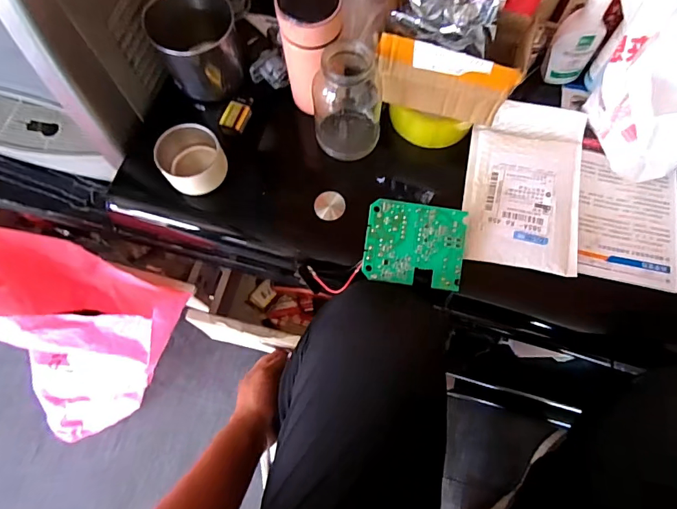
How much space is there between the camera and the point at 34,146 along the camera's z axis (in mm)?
560

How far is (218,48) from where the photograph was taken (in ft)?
1.645

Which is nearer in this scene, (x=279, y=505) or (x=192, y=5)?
(x=279, y=505)

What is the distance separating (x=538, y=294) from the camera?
1.984ft

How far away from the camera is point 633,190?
1.621 feet

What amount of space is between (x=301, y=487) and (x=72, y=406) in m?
0.573

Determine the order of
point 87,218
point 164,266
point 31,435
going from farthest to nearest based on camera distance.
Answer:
1. point 31,435
2. point 164,266
3. point 87,218

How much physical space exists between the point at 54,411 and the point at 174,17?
652mm

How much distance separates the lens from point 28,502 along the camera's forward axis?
81.4 cm

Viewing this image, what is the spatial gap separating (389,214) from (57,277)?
489 millimetres

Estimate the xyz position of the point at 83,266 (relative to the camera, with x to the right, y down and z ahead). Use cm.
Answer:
(-31.5, 1.6, 58.7)

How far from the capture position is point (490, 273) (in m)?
0.628

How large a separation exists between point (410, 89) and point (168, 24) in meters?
0.267

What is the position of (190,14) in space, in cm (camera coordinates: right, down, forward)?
(-16.1, -26.5, 51.1)

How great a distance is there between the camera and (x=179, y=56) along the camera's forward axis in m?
0.490

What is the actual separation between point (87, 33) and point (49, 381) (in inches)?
23.03

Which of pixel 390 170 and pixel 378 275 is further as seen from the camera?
pixel 390 170

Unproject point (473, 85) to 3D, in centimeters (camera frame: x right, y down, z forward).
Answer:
(13.3, -16.5, 42.9)

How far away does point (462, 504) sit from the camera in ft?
2.484

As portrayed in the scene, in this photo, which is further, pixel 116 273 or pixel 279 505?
pixel 116 273

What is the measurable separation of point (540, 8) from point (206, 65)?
397 millimetres

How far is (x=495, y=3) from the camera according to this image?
0.410 metres

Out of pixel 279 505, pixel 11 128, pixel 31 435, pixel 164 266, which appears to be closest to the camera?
pixel 279 505
